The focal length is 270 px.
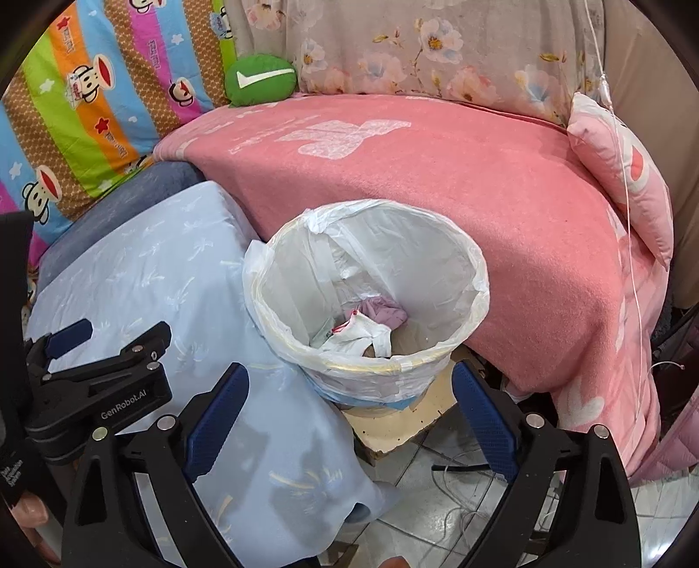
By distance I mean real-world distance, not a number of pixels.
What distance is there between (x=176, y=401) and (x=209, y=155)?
0.641 m

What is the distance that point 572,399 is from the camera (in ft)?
0.856

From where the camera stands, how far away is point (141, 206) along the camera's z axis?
61.3 centimetres

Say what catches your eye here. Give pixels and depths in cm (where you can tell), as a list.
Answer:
- pink blanket (437, 183): 33.8 cm
- pink pillow (647, 202)
- green round cushion (260, 78): 90.3 cm
- white plastic bag (437, 349): 20.8 cm

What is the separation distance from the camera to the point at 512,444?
0.208 ft

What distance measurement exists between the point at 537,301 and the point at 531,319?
0.097 ft

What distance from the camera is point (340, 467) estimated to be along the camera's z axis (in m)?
0.171

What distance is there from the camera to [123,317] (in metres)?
0.276

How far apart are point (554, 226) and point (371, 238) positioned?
0.261 meters

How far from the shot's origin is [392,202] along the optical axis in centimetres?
34.6

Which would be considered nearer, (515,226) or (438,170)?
(515,226)

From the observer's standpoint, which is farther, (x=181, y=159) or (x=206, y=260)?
(x=181, y=159)

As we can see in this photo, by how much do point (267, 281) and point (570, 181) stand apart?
1.751 ft

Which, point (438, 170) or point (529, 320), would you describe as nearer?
point (529, 320)

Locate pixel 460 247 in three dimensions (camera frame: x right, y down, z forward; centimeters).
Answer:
(12.7, -5.4, 29.7)

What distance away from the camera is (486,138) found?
1.496ft

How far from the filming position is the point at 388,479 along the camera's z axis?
2.373 feet

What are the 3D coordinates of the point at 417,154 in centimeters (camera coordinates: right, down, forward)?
(11.3, -24.0, 41.1)
